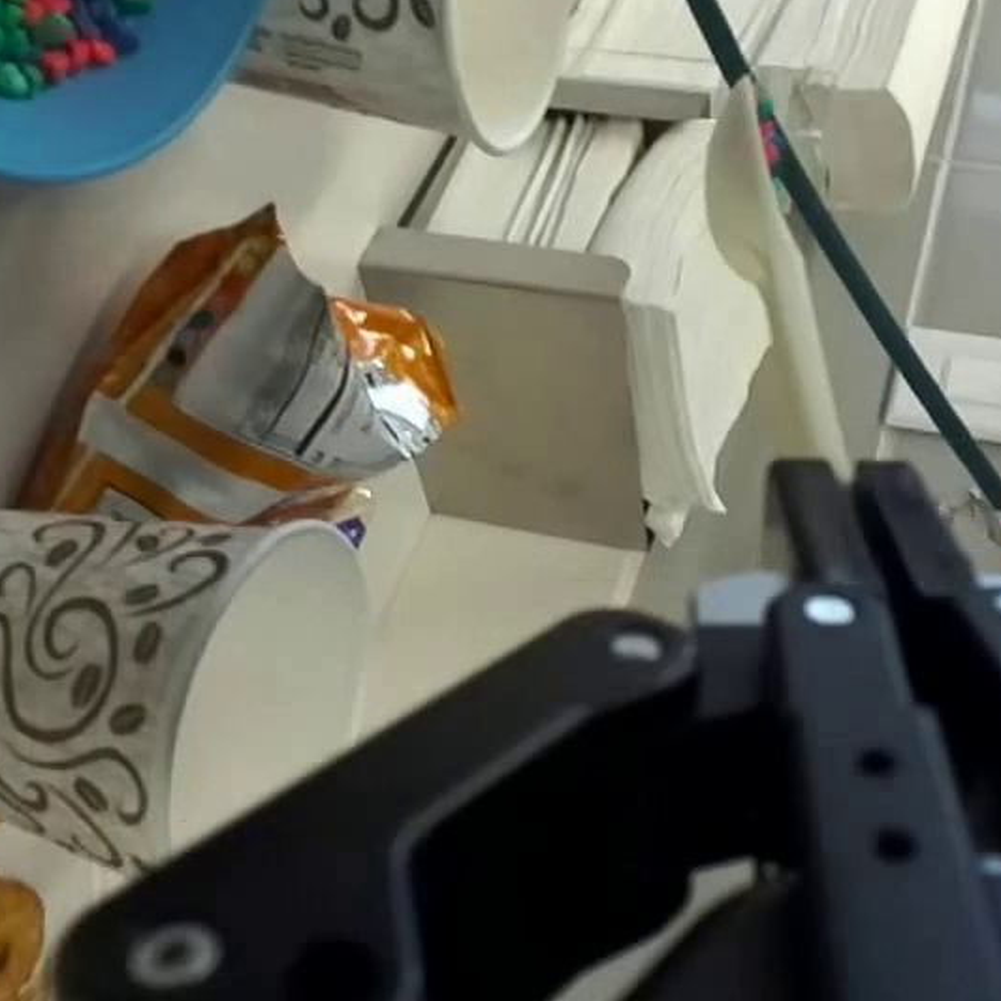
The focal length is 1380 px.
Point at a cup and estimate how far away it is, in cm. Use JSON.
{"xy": [89, 667], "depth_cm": 26.7}
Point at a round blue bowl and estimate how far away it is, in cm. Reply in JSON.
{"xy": [63, 136], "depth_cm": 28.7}
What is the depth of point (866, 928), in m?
0.078
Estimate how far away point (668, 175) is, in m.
0.578
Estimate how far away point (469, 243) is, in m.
0.553
